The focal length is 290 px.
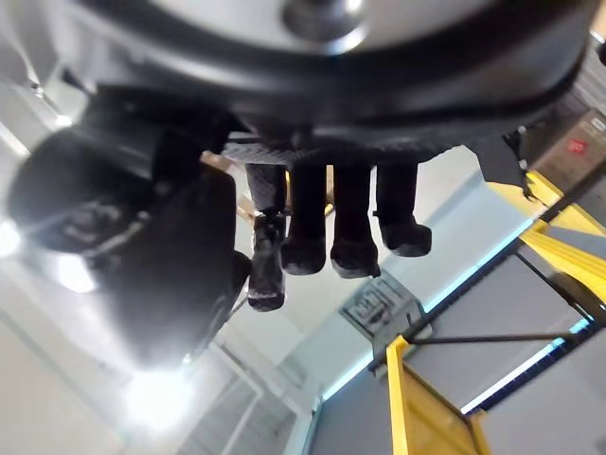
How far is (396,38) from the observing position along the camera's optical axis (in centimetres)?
4.9

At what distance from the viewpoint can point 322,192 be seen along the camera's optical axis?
0.13m

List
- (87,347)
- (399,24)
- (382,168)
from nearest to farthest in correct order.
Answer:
(399,24), (87,347), (382,168)

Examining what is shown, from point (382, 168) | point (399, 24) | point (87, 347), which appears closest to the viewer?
point (399, 24)

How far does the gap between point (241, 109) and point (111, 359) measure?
0.07 m

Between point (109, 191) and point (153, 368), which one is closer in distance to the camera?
point (109, 191)

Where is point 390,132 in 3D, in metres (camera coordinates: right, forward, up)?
(0.017, 0.061, 0.022)

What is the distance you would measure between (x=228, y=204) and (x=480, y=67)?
0.195ft

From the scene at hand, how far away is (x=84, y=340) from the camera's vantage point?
67 mm

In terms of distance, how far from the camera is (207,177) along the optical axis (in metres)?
0.06

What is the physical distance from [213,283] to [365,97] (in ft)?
0.18

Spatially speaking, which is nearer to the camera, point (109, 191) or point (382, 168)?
point (109, 191)

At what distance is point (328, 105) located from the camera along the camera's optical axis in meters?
0.05

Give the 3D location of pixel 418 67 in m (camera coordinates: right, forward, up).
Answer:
(0.020, 0.052, 0.030)

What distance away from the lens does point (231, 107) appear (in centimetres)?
5.4

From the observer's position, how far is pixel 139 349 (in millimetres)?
66

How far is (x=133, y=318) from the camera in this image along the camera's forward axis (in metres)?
0.06

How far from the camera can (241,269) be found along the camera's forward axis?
0.09 meters

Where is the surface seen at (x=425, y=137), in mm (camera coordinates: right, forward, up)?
(26, 64, 21)

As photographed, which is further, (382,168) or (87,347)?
(382,168)

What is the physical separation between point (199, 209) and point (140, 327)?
28mm

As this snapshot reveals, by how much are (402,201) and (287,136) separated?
0.08m

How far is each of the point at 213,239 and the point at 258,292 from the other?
6.6cm
